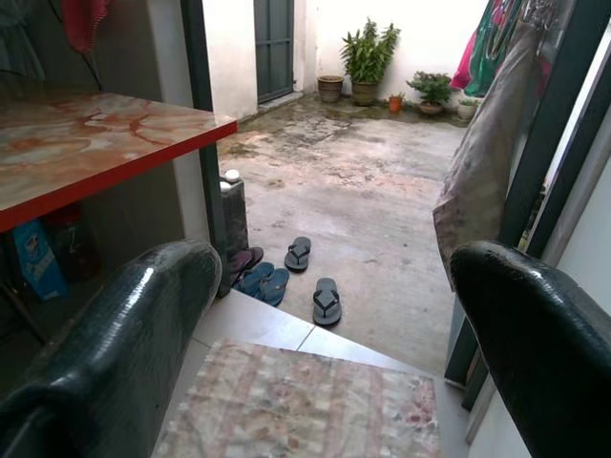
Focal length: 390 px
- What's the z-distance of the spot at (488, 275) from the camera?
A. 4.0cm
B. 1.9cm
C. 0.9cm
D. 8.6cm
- D.
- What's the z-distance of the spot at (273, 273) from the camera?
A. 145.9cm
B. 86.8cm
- A.
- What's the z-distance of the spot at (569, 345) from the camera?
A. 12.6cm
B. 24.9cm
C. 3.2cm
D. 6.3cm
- D.
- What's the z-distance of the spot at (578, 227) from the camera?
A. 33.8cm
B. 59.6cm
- B.
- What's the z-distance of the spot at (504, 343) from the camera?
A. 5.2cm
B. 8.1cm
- B.
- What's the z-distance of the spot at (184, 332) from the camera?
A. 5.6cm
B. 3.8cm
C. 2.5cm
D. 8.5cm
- D.
